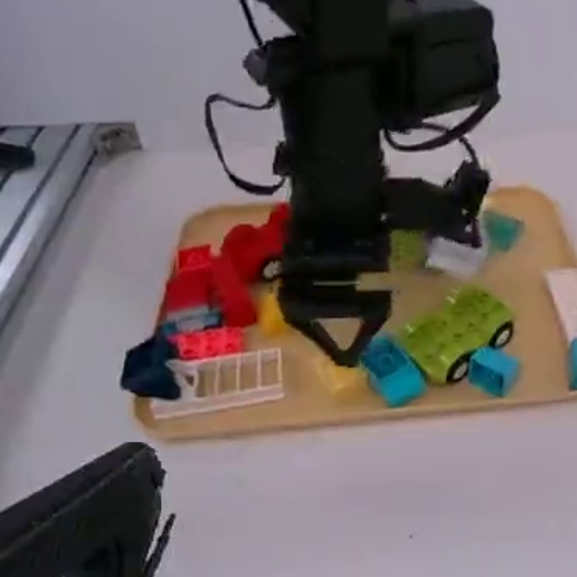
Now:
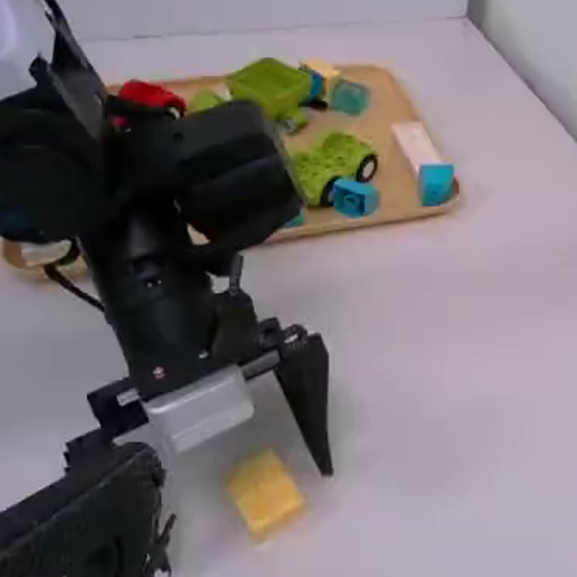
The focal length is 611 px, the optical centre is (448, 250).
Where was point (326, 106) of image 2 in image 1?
[474, 240]
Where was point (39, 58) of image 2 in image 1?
moved
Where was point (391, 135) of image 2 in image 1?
[542, 285]
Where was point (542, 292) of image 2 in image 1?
out of view
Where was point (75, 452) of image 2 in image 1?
out of view
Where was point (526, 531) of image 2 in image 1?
out of view
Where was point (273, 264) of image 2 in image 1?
[393, 449]
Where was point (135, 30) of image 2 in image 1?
hidden
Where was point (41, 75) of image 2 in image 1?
moved
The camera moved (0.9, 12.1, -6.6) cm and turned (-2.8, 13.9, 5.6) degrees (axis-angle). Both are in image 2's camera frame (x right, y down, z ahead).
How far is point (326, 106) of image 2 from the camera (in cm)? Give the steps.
Match in image 1: (474, 240)
Lens distortion: small
Corrected for the turn = (474, 240) rotated by (2.8, -13.9, -5.6) degrees = (322, 214)
Disparity in y = 214 − 106 = 108 px
Pixels from centre = 214 − 250 = -36 px
Depth = (focal length × move down − pixels from centre × move ahead) ÷ disparity = (611 × 12.1 − (-36) × (-6.6)) ÷ 108 = (7393.1 − 237.6) ÷ 108 = 7155.5 ÷ 108 = 66.3 cm
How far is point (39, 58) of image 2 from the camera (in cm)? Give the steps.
Match in image 1: it moved, so can't triangulate
Depth by eye ≈ 24.7 cm
